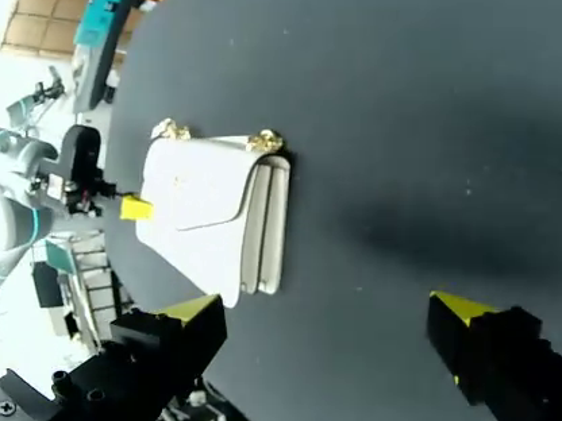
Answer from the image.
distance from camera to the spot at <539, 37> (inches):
4.1
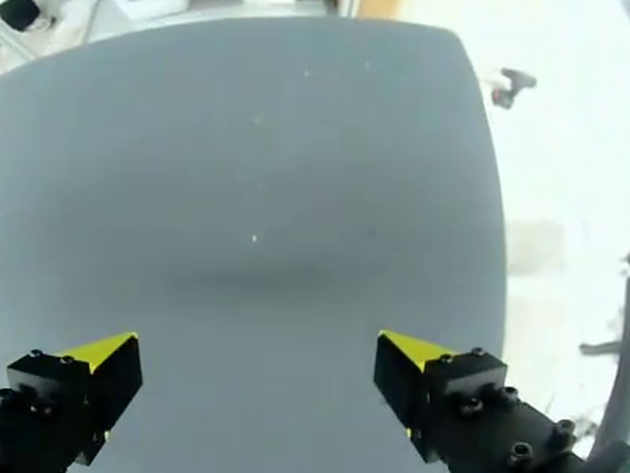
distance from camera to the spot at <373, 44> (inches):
11.4
